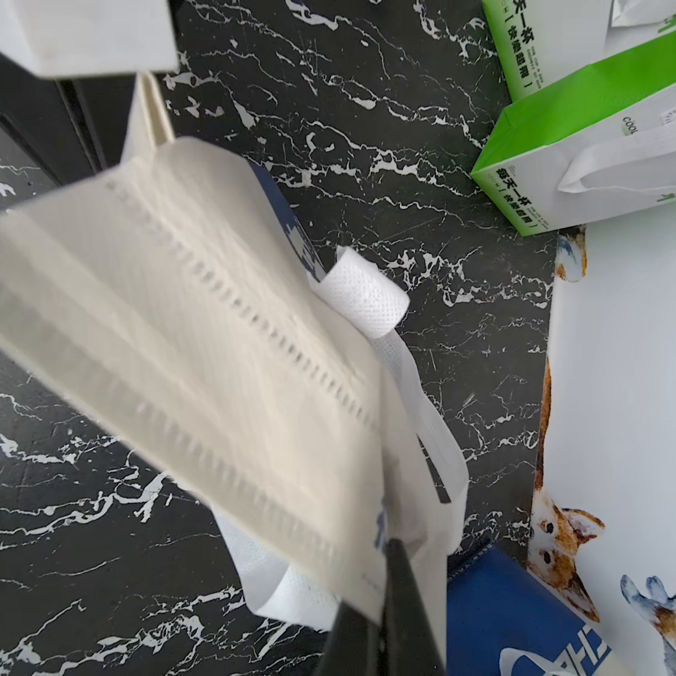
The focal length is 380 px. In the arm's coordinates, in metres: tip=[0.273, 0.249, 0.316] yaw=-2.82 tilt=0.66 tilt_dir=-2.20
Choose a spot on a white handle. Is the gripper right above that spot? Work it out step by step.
White handle: pixel (657, 142)
Where the gripper would land: (215, 371)
Offset right in the picture ≈ 0.309 m
Offset up in the picture ≈ 0.181 m
Picture right, in the arm's axes = (cos(yaw), sin(yaw)) = (cos(-2.82), sin(-2.82)) = (-0.949, -0.316)
Picture up, in the arm's axes = (-sin(yaw), cos(yaw)) = (0.316, -0.949)
Move = offset right * picture right + offset up * picture up = 0.309 * (-0.949, -0.316) + 0.181 * (0.316, -0.949) = (-0.236, -0.269) m
Goal = tip + move = (0.273, 0.249) + (-0.236, -0.269) = (0.037, -0.020) m
Distance to move = sqrt((-0.236)^2 + (-0.269)^2) = 0.358 m
Lined up (within 0.02 m)? 0.358 >= 0.02, so no
